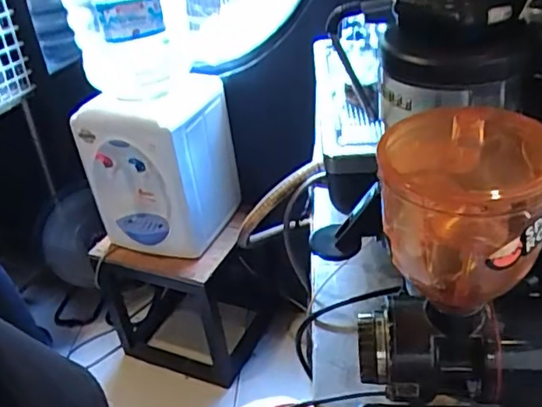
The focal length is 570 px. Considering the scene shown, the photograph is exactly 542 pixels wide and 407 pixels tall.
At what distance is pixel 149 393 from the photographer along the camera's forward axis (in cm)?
179.6

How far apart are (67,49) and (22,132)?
63.6 cm

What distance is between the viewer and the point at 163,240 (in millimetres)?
1563

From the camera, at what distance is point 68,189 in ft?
6.034

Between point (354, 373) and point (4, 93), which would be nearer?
point (354, 373)

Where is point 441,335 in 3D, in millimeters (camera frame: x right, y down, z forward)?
(121, 94, 405)

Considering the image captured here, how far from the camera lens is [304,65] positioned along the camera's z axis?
1.292 m

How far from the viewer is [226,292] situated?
1973 millimetres

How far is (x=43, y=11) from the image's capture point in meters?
1.254

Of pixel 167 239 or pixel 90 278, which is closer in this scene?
pixel 167 239

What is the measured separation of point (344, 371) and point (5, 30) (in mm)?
1428

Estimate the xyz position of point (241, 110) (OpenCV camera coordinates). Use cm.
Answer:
(-8.1, -25.9, 159.3)

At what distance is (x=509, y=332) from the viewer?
40.9 centimetres

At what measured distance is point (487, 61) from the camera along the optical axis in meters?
0.415

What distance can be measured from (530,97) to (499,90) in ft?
0.089

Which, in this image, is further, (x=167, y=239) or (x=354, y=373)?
(x=167, y=239)

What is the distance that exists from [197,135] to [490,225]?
3.929ft

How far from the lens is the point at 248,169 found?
164.9 cm

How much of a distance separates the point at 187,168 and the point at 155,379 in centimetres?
79.0

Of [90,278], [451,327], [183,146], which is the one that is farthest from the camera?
[90,278]

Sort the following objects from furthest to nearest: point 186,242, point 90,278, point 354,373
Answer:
point 90,278, point 186,242, point 354,373

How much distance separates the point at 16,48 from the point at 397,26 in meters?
1.477

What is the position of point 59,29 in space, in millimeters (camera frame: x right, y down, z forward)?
(-470, -387, 1269)
